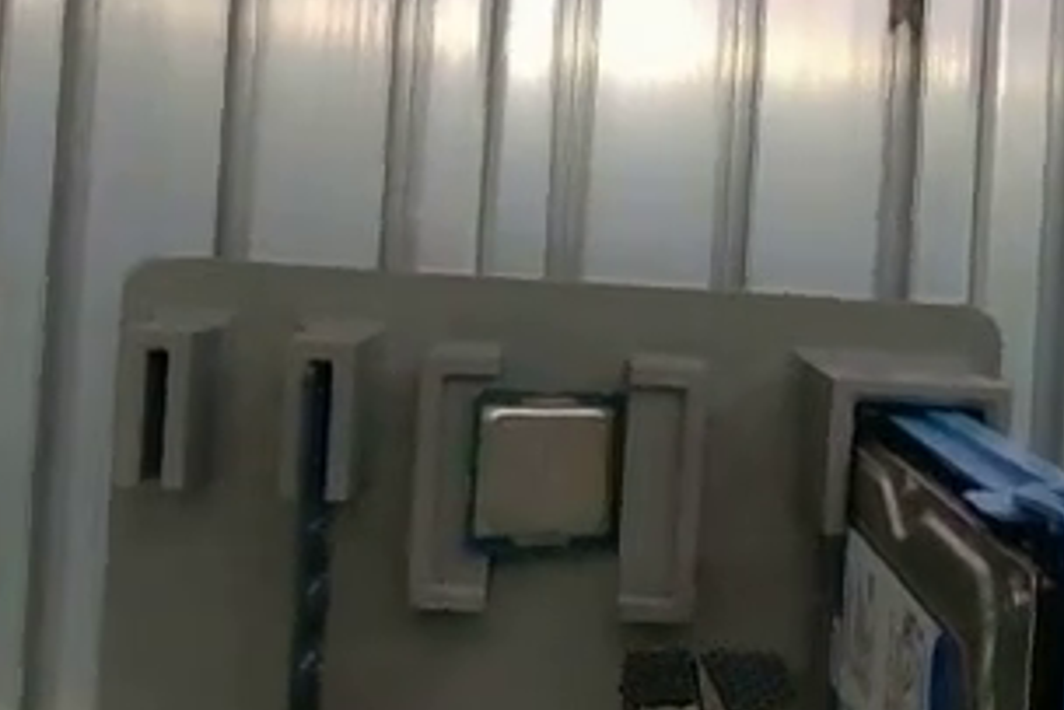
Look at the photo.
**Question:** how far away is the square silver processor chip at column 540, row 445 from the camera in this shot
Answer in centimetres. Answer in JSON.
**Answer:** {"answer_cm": 31.7}

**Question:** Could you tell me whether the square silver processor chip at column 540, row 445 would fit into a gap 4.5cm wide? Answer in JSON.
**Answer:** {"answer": true}

